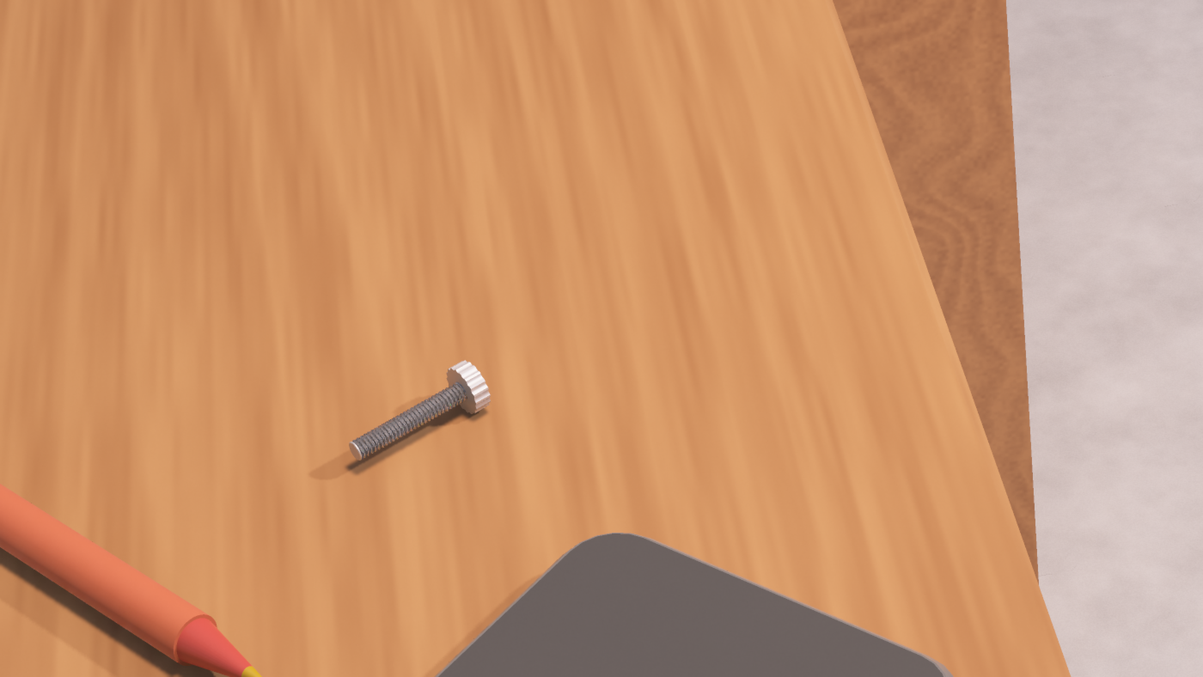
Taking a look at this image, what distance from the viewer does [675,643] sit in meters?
0.478

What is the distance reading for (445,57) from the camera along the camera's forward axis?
645 mm

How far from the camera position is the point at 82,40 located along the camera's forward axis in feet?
2.203

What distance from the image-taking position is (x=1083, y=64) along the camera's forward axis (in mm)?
1929

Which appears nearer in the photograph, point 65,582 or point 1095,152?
point 65,582

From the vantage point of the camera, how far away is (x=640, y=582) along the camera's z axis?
1.608 feet

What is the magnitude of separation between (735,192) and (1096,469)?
105.8cm

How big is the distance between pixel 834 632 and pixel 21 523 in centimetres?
14.9

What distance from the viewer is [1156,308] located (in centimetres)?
171.8

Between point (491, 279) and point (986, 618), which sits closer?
point (986, 618)

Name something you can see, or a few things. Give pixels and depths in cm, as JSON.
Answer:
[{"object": "bolt", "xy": [457, 393], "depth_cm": 54.1}]

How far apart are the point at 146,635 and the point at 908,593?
130 millimetres

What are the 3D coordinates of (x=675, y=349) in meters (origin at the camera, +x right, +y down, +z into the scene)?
(0.014, 0.002, 0.552)

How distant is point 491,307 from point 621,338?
0.029 m

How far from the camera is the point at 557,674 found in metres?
0.476

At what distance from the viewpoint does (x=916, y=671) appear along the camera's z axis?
0.465 metres

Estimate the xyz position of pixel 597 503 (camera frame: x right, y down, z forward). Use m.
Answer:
(-0.001, 0.029, 0.520)

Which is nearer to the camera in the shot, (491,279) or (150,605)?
(150,605)
